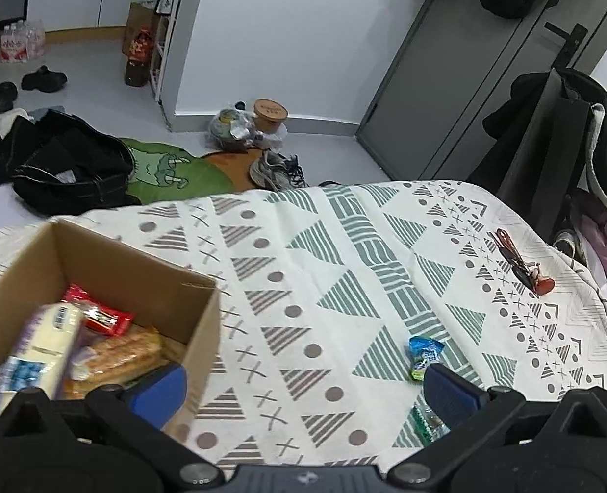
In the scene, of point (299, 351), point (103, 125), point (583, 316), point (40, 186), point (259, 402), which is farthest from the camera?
point (103, 125)

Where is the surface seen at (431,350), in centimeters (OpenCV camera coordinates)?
(13.7, 10.9, 36.1)

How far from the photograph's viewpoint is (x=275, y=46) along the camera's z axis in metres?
1.216

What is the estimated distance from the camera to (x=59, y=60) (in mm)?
1429

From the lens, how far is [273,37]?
1182mm

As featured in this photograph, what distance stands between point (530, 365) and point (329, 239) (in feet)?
1.099

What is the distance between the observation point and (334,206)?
0.507 metres

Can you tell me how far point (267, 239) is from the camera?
0.414 meters

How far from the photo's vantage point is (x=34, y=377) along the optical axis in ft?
0.587

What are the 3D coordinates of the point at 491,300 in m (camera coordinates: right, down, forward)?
(0.279, 0.075, 0.486)

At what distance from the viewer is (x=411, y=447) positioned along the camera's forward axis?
0.962 feet

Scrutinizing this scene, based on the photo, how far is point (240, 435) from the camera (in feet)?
0.866

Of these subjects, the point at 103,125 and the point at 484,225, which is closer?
the point at 484,225

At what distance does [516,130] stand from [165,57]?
1.267 m

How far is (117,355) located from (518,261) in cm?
63.0

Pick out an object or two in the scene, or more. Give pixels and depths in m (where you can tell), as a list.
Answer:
- blue-green snack packet (425, 357)
- black bag (65, 168): 0.710 m
- bedspread (349, 266): 0.443 m
- biscuit (428, 423): 0.314 m
- cardboard box (200, 340): 0.220 m
- red tag (544, 285): 0.544 m

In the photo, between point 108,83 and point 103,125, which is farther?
point 108,83

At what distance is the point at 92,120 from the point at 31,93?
1.433 ft
